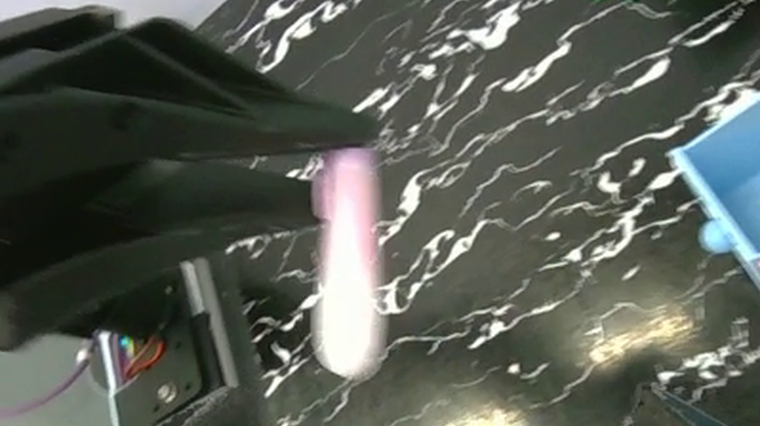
Question: Would the tool's pointing direction hit within 1 cm of the highlighter at (x=345, y=265)? (yes/no)
Answer: no

Question: From this vantage point, how far off is the highlighter at (x=345, y=265)?
Answer: 19.4 cm from the camera.

